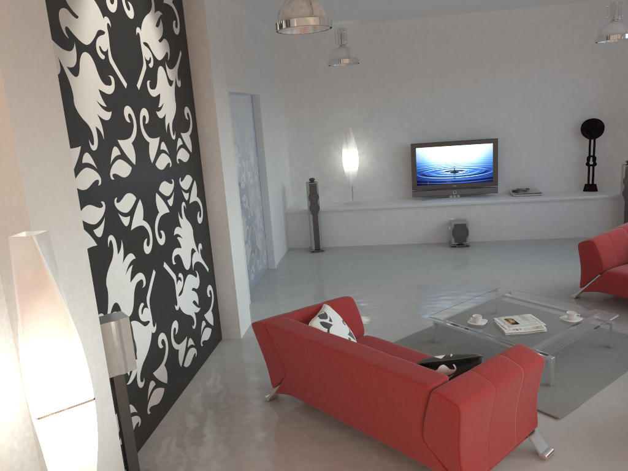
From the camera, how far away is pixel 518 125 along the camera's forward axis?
8.72 m

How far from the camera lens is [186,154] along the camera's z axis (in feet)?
15.7

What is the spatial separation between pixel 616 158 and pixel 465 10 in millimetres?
3346

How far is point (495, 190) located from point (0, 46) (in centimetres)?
774

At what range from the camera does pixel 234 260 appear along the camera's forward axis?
17.7ft

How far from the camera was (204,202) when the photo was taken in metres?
5.18

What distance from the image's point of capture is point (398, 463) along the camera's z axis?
3387 millimetres

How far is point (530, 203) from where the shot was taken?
838cm

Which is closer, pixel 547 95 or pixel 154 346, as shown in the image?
pixel 154 346

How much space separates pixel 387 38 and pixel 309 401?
6624 mm

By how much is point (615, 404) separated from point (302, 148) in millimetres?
6490

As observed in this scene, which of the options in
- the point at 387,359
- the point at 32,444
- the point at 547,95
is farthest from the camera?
the point at 547,95

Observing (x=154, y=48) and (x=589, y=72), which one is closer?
(x=154, y=48)

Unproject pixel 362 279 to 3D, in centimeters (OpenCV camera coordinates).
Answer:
(63, 58, 713)

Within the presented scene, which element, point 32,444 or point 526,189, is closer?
point 32,444

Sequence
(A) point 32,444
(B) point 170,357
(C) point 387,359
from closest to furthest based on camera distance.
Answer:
1. (A) point 32,444
2. (C) point 387,359
3. (B) point 170,357

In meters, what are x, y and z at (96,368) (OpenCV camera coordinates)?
(-1.16, 0.71, 2.89)

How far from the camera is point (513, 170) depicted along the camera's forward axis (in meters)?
8.89

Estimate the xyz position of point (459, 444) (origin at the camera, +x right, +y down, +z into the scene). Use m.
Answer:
(0.75, 1.08, 2.81)

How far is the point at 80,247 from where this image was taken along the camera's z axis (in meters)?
2.78

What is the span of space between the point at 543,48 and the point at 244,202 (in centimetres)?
530

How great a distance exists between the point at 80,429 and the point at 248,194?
495 centimetres

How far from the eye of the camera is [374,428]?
334cm
